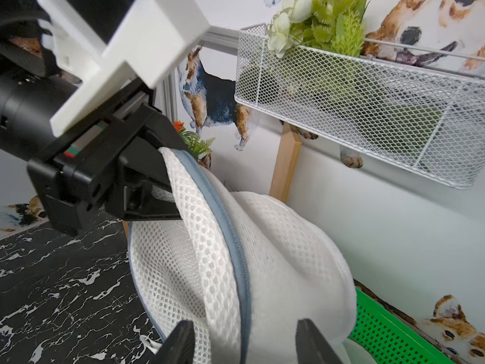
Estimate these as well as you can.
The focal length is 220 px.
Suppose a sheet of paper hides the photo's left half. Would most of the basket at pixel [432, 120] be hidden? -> no
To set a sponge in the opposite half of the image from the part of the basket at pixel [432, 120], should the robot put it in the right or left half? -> left
